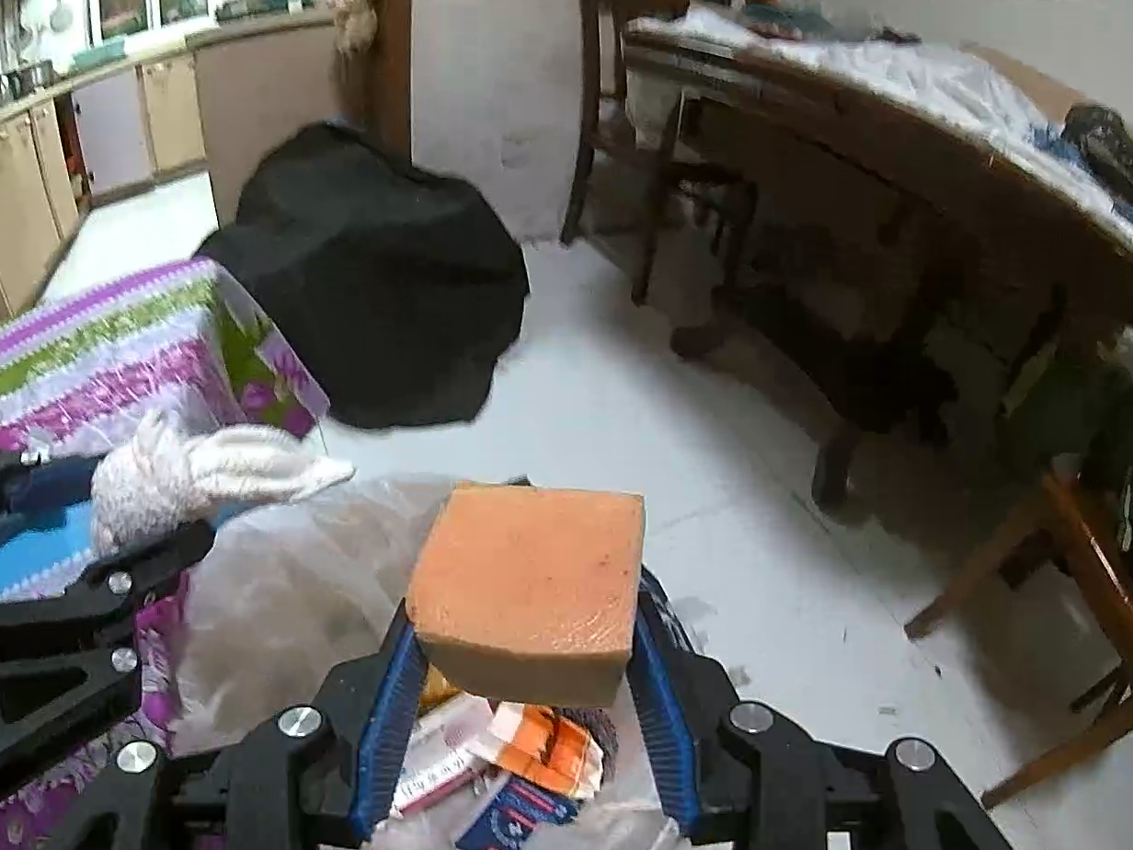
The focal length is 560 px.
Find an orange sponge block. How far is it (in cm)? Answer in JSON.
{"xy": [520, 603], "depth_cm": 10.4}
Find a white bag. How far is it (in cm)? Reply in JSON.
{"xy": [294, 591], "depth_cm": 29.7}
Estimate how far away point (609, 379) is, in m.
1.22
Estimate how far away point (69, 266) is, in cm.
166.0
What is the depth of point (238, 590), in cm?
26.4
